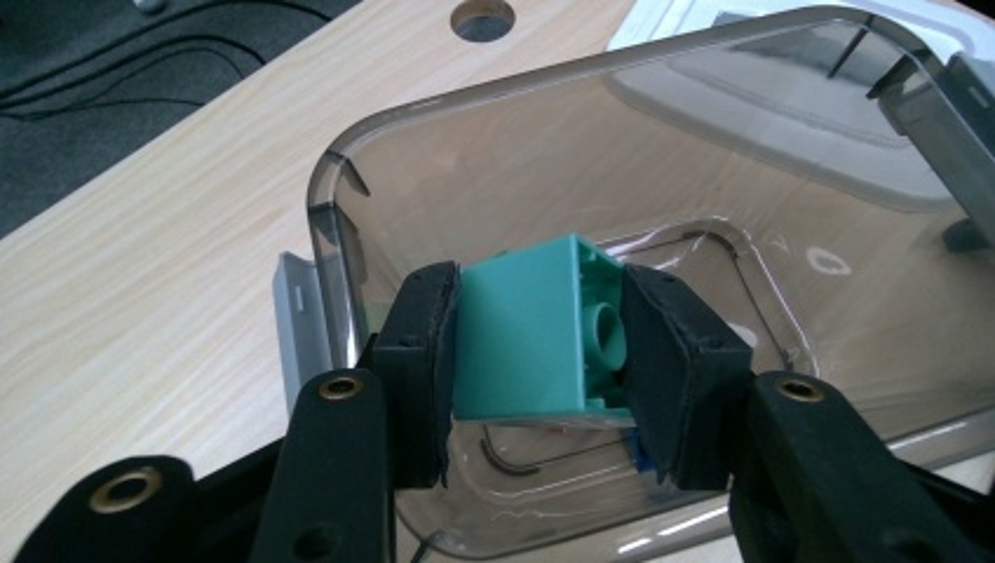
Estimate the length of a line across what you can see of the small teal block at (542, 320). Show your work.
True span ≈ 3.2 cm
Opposite edges: (542, 245), (542, 421)
Span in pixels = 421 - 245 = 176 px
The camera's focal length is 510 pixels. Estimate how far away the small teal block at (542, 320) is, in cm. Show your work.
Distance from the camera = focal length × true span / span in pixels = 510 × 3.2 / 176 = 9.3 cm
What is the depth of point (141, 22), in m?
1.296
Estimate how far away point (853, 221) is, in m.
0.308
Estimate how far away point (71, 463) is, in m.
0.272
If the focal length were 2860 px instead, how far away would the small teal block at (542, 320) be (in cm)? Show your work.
Distance from the camera = focal length × true span / span in pixels = 2860 × 3.2 / 176 = 52.0 cm
